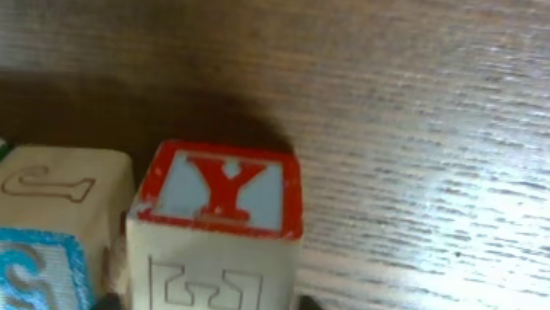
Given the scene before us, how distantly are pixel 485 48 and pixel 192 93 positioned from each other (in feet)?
0.18

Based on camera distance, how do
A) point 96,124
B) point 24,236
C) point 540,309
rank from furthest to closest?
point 540,309
point 96,124
point 24,236

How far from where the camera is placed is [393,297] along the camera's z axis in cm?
12.5

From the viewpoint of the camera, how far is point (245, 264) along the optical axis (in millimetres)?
82

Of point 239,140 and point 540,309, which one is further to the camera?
point 540,309

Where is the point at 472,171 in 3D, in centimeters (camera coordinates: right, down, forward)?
(4.1, 0.3, 10.6)

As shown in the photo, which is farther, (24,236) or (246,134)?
(246,134)

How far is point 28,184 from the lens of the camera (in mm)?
92

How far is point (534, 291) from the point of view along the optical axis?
12.2 centimetres

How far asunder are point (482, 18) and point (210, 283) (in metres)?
0.07

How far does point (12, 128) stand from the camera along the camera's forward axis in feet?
0.34

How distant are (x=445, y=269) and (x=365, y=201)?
0.03 meters

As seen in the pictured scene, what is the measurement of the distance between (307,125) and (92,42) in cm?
4.8

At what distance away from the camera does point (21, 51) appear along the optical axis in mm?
94

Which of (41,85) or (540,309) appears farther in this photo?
(540,309)

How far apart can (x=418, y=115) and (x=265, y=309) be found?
49mm

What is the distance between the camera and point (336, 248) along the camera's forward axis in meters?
0.12

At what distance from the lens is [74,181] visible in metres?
0.09

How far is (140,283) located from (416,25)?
70 millimetres

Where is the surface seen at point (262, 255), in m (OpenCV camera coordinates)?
(-0.002, 0.017, 0.081)

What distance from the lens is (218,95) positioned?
0.10 meters

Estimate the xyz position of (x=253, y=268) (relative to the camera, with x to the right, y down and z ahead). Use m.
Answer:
(-0.004, 0.020, 0.083)

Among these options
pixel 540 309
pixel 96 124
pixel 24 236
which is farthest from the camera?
pixel 540 309
